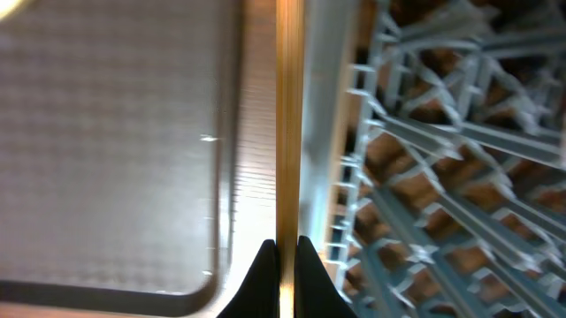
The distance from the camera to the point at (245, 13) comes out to 20 centimeters.
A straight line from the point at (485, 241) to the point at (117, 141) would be 26 centimeters long.
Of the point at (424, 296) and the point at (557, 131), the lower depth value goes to the point at (557, 131).
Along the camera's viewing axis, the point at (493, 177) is 21 centimeters out.
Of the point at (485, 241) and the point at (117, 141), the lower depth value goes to the point at (485, 241).
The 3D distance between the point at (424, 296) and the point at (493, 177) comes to 12 centimeters.
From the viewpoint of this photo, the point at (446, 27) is 18 centimeters away.
